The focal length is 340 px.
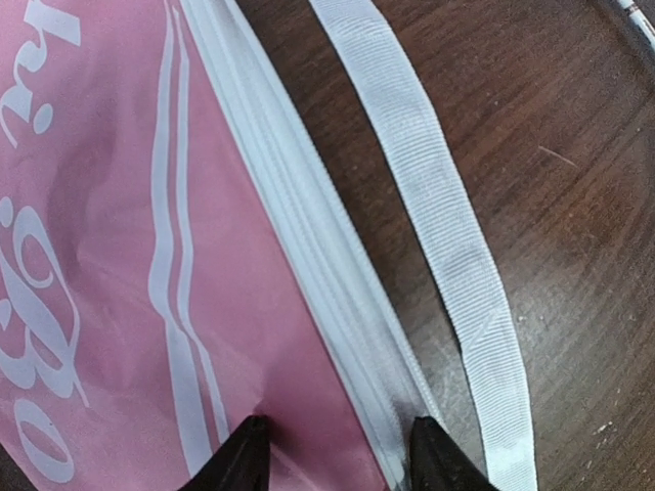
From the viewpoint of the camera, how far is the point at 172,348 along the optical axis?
89 millimetres

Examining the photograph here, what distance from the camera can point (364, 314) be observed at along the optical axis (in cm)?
8.8

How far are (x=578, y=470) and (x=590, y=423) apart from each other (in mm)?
23

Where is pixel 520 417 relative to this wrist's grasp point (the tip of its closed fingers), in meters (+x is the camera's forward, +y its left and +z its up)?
(0.005, -0.062, -0.003)

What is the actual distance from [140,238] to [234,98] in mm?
48

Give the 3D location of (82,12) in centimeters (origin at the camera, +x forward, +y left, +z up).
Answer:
(8.7, 10.1, 9.7)

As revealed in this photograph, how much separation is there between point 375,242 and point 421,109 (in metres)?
0.042

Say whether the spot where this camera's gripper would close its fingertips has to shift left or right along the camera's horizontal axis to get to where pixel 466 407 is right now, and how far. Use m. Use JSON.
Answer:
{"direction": "right", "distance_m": 0.040}

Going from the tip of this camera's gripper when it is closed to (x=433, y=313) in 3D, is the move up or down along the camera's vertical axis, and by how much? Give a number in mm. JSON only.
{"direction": "up", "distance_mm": 36}

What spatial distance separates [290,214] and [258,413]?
5.6cm

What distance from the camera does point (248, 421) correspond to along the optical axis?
8.3 centimetres

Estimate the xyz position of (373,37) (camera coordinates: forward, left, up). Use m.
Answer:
(0.094, -0.012, 0.069)

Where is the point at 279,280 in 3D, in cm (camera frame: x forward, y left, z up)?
(8.9, 1.5, -0.6)

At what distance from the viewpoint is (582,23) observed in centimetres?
9.7

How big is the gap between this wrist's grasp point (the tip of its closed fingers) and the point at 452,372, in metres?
0.039

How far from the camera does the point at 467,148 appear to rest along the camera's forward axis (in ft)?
0.315

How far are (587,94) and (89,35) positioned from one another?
19.0cm

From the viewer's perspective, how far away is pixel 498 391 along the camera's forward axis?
9.8 cm

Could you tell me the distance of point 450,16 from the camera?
0.095 m

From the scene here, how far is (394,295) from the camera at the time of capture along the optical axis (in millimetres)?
96

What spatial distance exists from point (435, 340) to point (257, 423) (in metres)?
0.056

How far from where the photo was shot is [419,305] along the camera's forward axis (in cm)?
9.7
